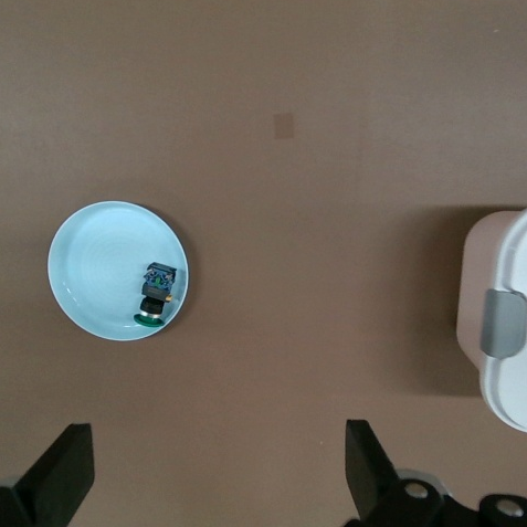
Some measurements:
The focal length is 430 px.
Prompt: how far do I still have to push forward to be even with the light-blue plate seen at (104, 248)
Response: about 40.6 cm

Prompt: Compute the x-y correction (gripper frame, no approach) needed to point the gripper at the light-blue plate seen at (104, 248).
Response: left: 18.1 cm and up: 5.2 cm

